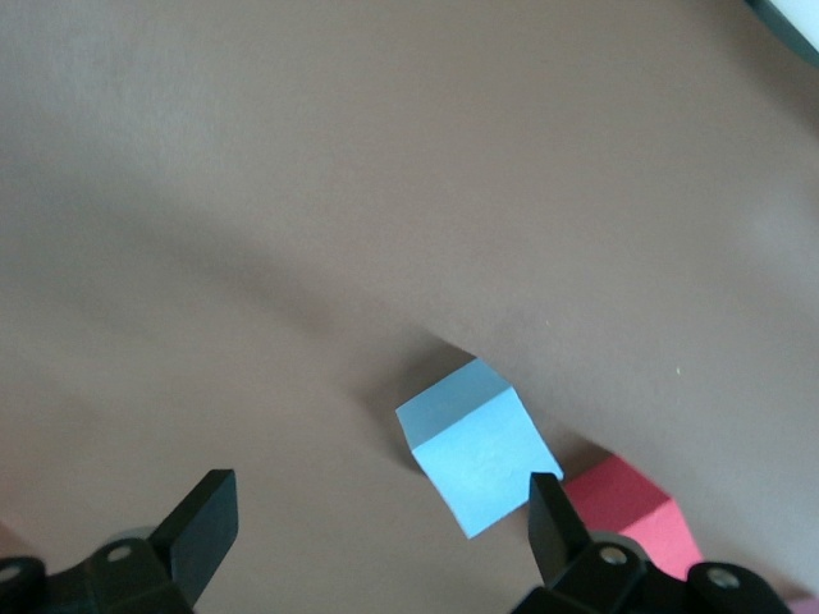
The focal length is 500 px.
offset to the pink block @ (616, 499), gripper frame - Right: 0.132 meters, then down: 0.062 meters, then forward: 0.128 meters.
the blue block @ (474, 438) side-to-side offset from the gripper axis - Right: 0.040 meters.
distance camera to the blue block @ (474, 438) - 0.247 meters.
